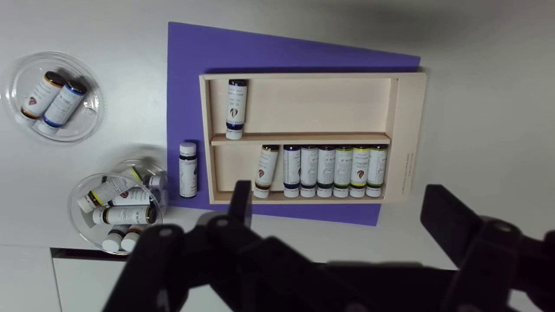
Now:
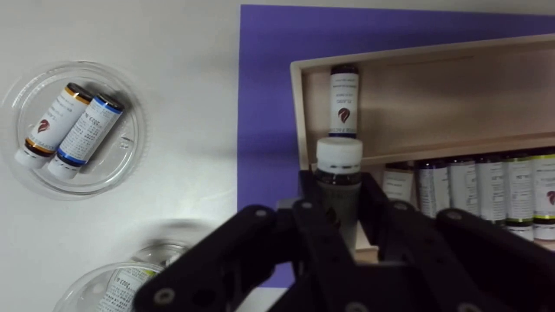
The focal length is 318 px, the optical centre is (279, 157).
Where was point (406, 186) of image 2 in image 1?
[271, 159]
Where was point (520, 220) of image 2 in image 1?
[340, 185]
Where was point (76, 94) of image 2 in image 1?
[52, 81]
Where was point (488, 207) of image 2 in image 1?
[321, 176]
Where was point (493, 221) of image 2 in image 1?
[324, 184]
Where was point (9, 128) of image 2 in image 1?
[7, 95]
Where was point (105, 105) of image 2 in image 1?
[72, 91]
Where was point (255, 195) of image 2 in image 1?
[179, 153]
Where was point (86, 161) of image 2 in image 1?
[63, 124]
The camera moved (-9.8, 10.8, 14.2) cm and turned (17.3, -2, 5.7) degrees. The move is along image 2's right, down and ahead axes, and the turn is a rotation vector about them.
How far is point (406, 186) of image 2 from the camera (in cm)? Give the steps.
In image 1: (271, 159)
Lens distortion: small
Without the rotation = (271, 159) rotated by (-17.3, 2, -5.7) degrees = (287, 258)
Parallax in x = 287 - 406 = -119 px
Pixels from centre = 287 - 279 = 8 px
Depth = (focal length × move right - pixels from centre × move ahead) / parallax = (318 × (-9.8) - 8 × 14.2) / (-119) = (-3116.4 - 113.6) / (-119) = -3230 / (-119) = 27.1 cm
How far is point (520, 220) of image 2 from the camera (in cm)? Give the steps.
In image 1: (340, 185)
Lens distortion: small
Without the rotation = (340, 185) rotated by (-17.3, 2, -5.7) degrees = (364, 281)
Parallax in x = 364 - 520 = -156 px
Pixels from centre = 364 - 279 = 85 px
Depth = (focal length × move right - pixels from centre × move ahead) / parallax = (318 × (-9.8) - 85 × 14.2) / (-156) = (-3116.4 - 1207) / (-156) = -4323.4 / (-156) = 27.7 cm
